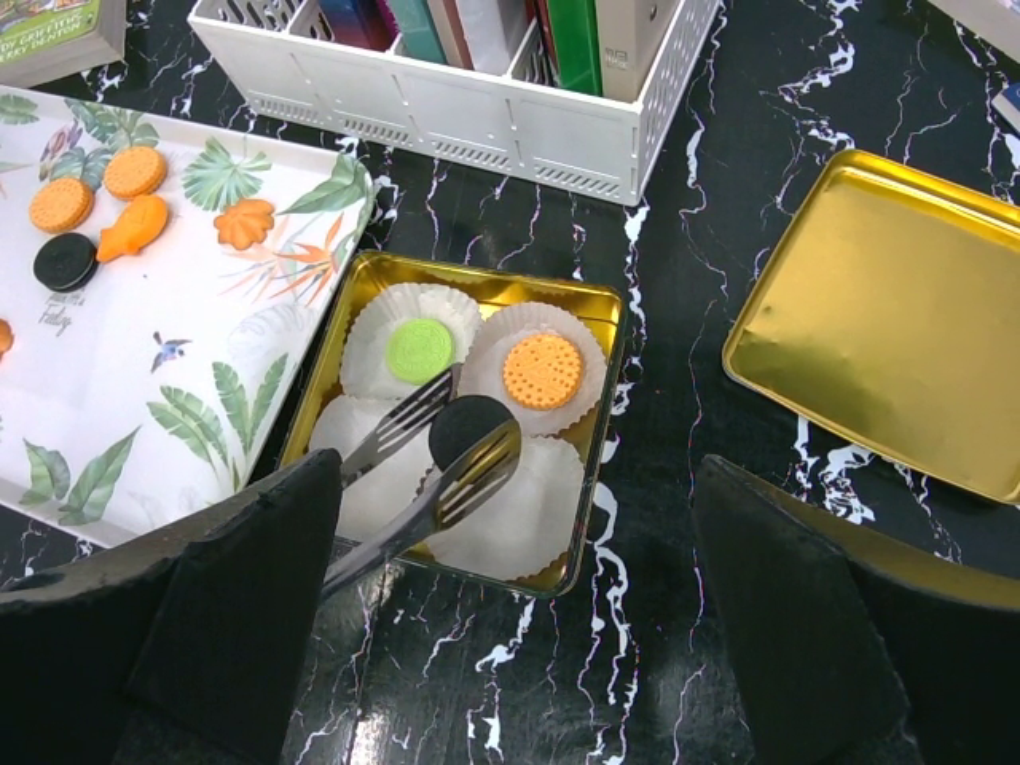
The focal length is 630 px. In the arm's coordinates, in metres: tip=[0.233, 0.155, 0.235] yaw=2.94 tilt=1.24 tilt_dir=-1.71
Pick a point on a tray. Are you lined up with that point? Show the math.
Tray: at (877, 327)
Where the gripper would land if it went straight down: (583, 556)
Error right in the image ≈ 0.179 m
Error up in the image ≈ 0.129 m
Image right, in the arm's axes = (cos(yaw), sin(yaw)) = (cos(2.94), sin(2.94)) = (-0.980, 0.200)
Image up, in the arm's axes = (-sin(yaw), cos(yaw)) = (-0.200, -0.980)
Move = error right * image right + error up * image up = 0.179 * (-0.980, 0.200) + 0.129 * (-0.200, -0.980) = (-0.201, -0.091) m
Goal = tip + move = (0.233, 0.155) + (-0.201, -0.091) = (0.032, 0.064) m
Length of the move = sqrt((-0.201)^2 + (-0.091)^2) = 0.221 m
Lined up (within 0.02 m)? 0.221 >= 0.02, so no
